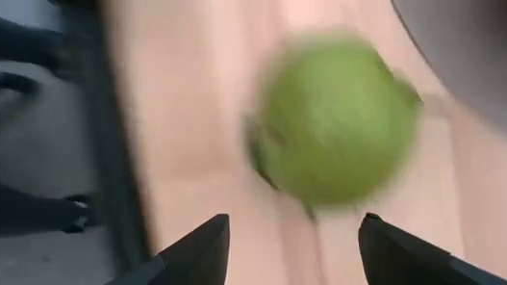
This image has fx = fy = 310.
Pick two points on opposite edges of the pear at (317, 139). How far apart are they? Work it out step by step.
Real size ≈ 6.9 cm
Edges: (279, 190), (381, 57)
Size in pixels = √((381 - 279)² + (190 - 57)²) = 168 px
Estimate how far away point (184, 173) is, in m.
0.178
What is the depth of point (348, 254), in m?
0.191
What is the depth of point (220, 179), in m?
0.180
